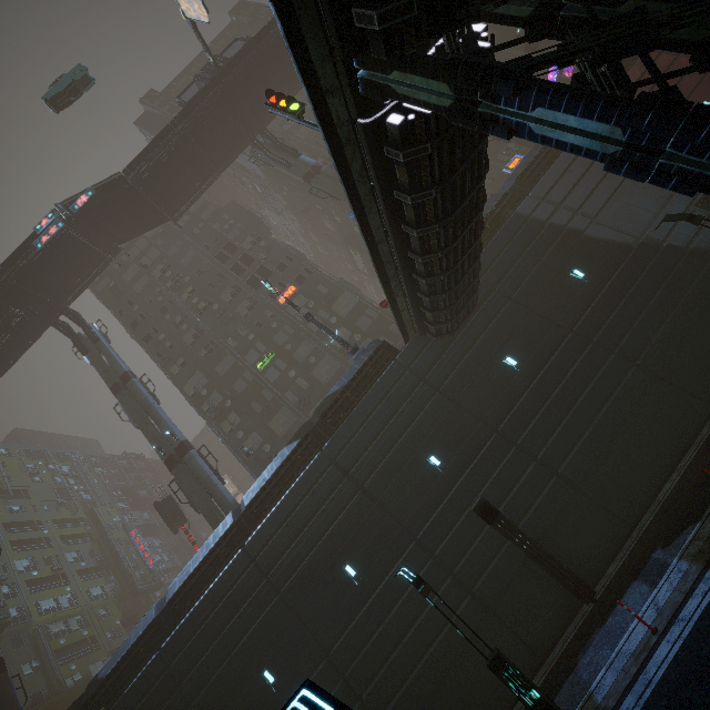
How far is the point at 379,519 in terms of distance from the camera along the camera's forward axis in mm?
16312

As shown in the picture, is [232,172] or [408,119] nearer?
[408,119]

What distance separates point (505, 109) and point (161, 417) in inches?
1118

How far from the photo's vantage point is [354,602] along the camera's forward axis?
15438 millimetres

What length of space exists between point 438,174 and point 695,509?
42.1 feet

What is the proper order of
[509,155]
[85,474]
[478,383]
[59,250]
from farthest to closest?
[85,474]
[509,155]
[59,250]
[478,383]

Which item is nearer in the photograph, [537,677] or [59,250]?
[537,677]

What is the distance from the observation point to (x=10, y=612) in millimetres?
37406

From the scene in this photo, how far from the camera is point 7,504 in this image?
4750 cm

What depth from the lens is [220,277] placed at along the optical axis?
4012 cm

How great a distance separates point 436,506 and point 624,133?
48.7 feet

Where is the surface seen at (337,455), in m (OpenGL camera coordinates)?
(-0.87, -5.05, -17.86)

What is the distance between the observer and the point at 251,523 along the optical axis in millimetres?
18125

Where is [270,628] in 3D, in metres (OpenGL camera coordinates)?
(-3.78, -12.17, -15.80)

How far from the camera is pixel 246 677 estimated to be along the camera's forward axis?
1557cm

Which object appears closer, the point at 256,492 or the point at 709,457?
the point at 709,457

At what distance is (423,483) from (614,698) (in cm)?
863

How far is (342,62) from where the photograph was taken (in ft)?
24.1

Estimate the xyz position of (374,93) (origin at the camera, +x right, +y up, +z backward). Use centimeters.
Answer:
(42, 568, -772)

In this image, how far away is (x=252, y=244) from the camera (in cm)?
4066

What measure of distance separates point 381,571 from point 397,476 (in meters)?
4.06

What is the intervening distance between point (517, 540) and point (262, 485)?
12.3 metres

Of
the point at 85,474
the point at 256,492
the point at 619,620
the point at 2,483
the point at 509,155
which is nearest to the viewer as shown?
the point at 619,620
